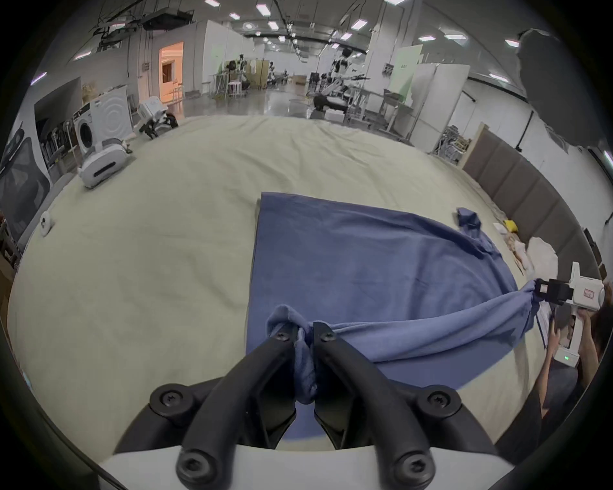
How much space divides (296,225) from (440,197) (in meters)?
0.483

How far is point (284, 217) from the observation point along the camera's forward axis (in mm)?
268

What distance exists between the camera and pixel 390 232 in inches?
11.47

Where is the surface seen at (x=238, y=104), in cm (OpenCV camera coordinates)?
(-147.5, -305.8, 304.4)

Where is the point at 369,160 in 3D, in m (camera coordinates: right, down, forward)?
(0.193, -0.258, 0.501)

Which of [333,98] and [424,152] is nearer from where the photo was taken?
[424,152]

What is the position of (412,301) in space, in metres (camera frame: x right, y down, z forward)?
(0.143, 0.077, 0.214)

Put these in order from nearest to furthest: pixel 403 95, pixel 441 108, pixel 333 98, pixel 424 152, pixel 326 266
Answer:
pixel 326 266, pixel 424 152, pixel 441 108, pixel 403 95, pixel 333 98

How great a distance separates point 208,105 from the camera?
9.678 ft

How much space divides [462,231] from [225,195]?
0.554 m

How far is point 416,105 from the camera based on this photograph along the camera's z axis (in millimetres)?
2350

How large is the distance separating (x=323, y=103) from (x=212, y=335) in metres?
4.011

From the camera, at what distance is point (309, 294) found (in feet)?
0.661

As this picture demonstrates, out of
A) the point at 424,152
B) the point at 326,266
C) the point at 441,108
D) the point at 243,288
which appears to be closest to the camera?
the point at 243,288

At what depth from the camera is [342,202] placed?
319mm

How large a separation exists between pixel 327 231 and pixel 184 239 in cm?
20.5

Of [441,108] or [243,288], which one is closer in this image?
[243,288]

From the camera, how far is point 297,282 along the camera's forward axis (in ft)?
0.683

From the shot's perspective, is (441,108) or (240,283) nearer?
(240,283)

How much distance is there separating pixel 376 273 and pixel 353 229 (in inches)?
3.16

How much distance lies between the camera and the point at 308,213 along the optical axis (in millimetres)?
281

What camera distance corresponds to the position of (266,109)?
285.6 centimetres

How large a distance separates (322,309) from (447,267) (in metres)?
0.248
